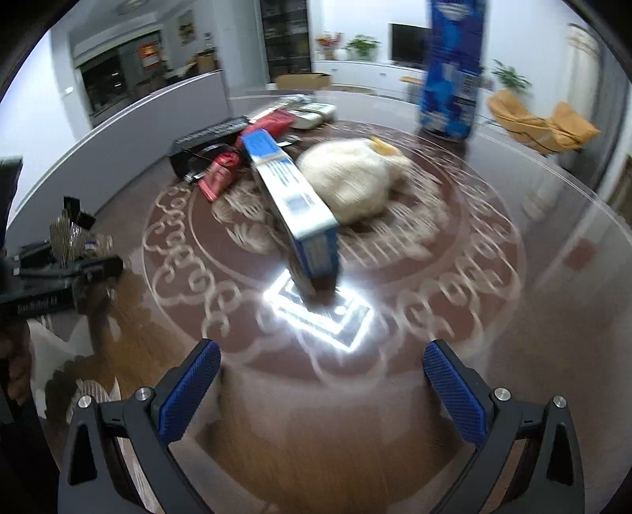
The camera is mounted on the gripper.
Where in the image can you see a cream plush toy? Answer: (348, 186)
Is the spot at (301, 302) farther from the camera than the spot at (235, 254), or is it the other way around? Answer: the spot at (235, 254)
Kindly provide the distance between the spot at (498, 135) and the spot at (236, 468). (in cm) Answer: 55.3 centimeters
